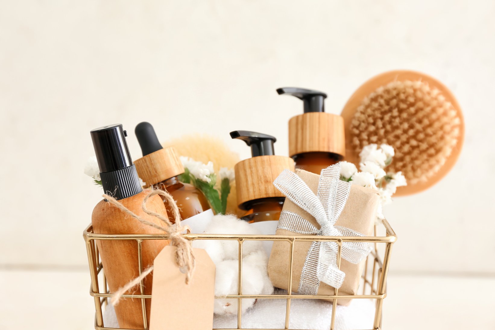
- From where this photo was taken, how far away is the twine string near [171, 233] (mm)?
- 258 millimetres
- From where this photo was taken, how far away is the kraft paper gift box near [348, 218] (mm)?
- 286 millimetres
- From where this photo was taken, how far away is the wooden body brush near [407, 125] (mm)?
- 383 millimetres
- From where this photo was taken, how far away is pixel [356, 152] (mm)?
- 394 millimetres
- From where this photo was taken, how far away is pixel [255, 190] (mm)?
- 325 millimetres
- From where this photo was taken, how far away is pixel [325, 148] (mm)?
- 360 millimetres
